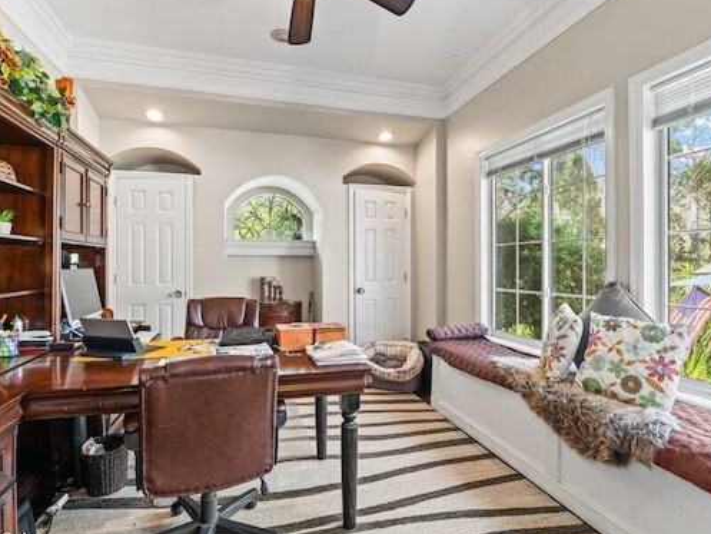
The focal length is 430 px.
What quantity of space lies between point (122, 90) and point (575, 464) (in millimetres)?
4086

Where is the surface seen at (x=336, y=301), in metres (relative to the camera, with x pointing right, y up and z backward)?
(-0.22, -0.38, -4.77)

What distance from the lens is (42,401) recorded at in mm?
1526

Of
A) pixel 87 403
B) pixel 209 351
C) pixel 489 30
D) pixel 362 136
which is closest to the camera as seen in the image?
pixel 87 403

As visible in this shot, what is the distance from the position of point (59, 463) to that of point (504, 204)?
11.7ft

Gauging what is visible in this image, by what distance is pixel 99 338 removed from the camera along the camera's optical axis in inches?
81.5

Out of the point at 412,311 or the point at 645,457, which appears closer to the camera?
the point at 645,457

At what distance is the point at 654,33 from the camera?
2.23m

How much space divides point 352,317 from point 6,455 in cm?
357

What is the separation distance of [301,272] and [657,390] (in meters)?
3.98

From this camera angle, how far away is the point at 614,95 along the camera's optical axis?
2467 millimetres

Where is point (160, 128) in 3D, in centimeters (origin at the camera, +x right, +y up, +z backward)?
(-197, 140, -422)

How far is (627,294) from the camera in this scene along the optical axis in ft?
7.73

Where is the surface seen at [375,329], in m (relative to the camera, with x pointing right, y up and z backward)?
(0.22, -0.72, -4.90)

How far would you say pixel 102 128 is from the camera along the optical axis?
403cm

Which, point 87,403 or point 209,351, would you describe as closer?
point 87,403

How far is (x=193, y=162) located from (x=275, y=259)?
1.49m

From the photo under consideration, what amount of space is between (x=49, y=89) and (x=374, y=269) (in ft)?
11.2

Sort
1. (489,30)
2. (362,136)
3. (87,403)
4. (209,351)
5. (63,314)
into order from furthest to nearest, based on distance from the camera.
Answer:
(362,136) → (489,30) → (63,314) → (209,351) → (87,403)

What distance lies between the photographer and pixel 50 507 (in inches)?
79.6

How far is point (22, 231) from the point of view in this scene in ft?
7.75

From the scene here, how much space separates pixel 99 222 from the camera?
3.23 meters
